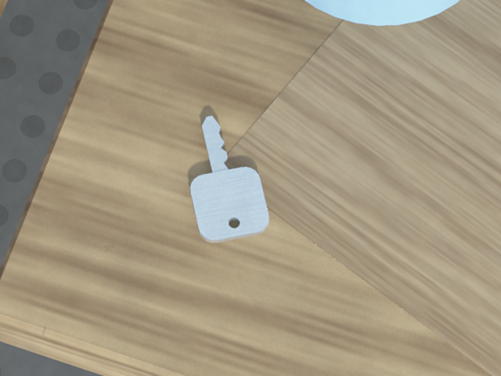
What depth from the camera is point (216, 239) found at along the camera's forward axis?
66.9cm

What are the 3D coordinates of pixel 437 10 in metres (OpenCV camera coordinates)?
(0.068, -0.065, 0.704)

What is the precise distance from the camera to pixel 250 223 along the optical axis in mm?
671

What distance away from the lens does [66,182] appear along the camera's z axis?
678 millimetres

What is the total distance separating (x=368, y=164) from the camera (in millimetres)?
684

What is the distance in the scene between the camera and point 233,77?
0.695 meters

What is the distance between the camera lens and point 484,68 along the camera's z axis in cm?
70.0

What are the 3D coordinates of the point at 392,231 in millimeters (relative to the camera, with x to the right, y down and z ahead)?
(50, 15, 675)

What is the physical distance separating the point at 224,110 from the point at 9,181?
28.56 inches

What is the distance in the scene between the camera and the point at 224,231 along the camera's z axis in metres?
0.670

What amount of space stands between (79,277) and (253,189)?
0.223 ft

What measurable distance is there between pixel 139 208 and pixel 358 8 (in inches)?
4.23

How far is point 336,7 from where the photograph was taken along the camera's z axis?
698 millimetres

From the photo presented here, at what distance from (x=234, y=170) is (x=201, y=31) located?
2.24 inches
